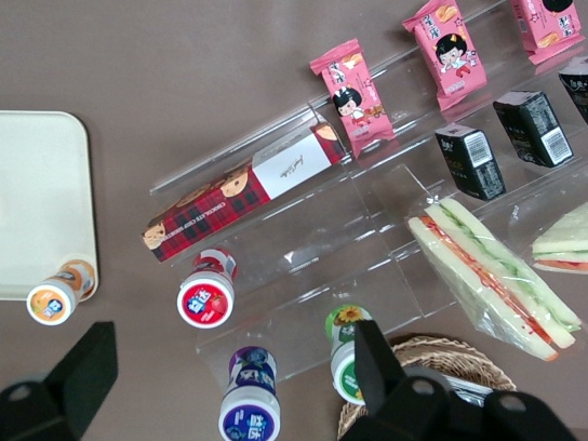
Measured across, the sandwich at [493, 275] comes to 6.7 cm.
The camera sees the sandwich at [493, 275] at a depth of 35.1 cm.
